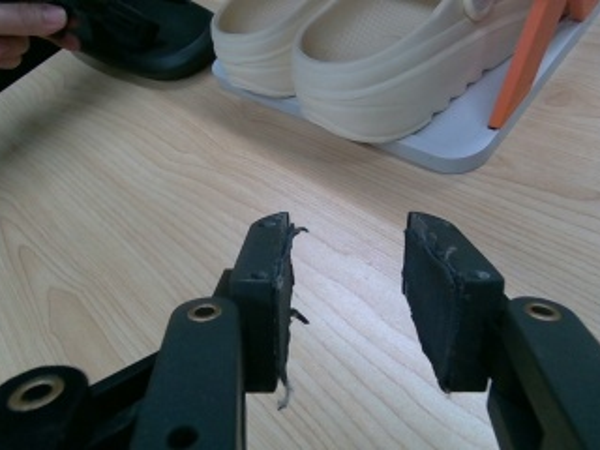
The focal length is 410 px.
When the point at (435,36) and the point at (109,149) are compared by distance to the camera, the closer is the point at (435,36).
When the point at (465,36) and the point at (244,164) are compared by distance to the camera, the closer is the point at (465,36).
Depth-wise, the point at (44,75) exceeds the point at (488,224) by 26.0 cm.
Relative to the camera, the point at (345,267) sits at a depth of 21.3 cm.
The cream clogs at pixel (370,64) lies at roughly 20.2 cm from the camera.
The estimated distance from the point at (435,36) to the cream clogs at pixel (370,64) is 3.9 cm.
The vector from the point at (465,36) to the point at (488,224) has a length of 10.2 cm.
